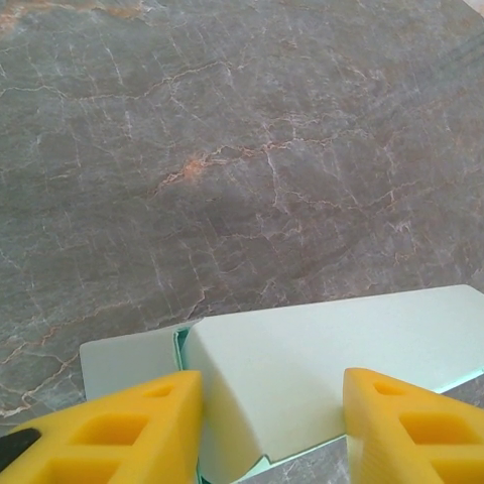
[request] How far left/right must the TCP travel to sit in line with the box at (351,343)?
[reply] Centering the tool tip on the box at (351,343) calls for a sideways translation of 24mm right.
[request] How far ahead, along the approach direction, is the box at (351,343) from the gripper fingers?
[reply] In the pointing direction, the distance still to close between the jaws and the box at (351,343) is 25mm.
